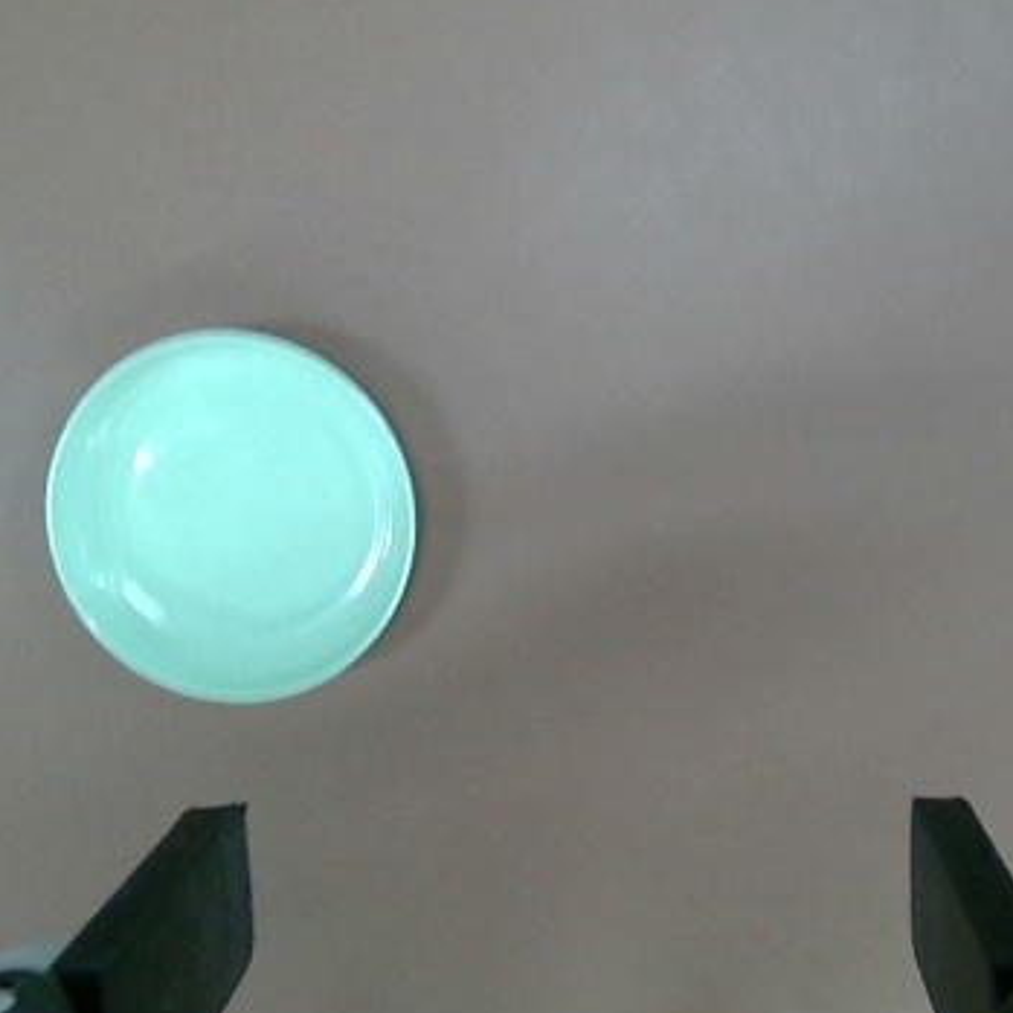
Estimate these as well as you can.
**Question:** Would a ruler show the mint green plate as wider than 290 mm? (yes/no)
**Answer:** No

